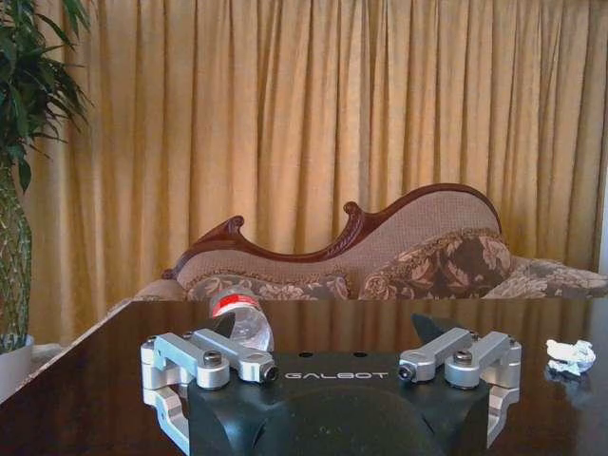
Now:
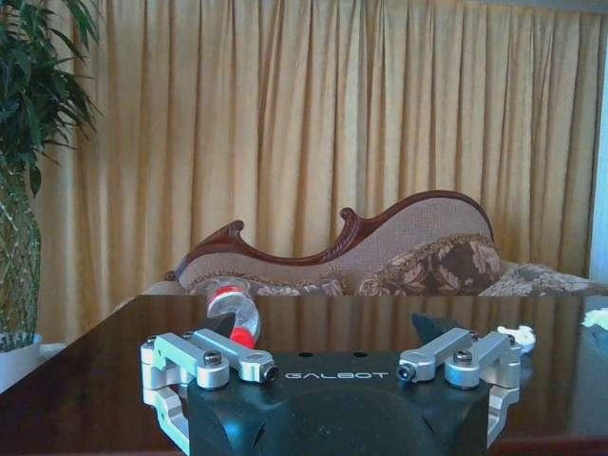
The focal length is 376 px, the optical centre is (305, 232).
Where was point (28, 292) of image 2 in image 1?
[19, 292]
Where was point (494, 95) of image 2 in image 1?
[500, 85]
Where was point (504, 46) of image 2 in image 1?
[511, 33]
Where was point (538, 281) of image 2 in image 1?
[552, 277]
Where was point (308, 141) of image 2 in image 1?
[309, 133]
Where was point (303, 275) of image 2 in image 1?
[306, 273]
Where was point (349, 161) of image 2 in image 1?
[351, 153]
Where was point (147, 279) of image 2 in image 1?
[144, 277]
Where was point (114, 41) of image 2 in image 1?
[106, 29]
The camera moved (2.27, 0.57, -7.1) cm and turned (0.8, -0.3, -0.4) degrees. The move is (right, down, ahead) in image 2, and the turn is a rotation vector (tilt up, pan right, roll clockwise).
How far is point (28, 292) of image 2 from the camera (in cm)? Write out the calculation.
In image 1: (19, 292)
Lens distortion: small
Corrected for the turn = (19, 292) rotated by (-0.8, 0.3, 0.4) degrees = (21, 295)
Disparity in x = 21 - 28 = -7 px, too small to triangulate
Depth by eye ≈ 167.3 cm
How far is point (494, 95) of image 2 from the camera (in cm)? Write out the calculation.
In image 1: (500, 85)
Lens distortion: small
Corrected for the turn = (500, 85) rotated by (-0.8, 0.3, 0.4) degrees = (502, 92)
Disparity in x = 502 - 494 = 8 px, too small to triangulate
Depth by eye ≈ 253.2 cm
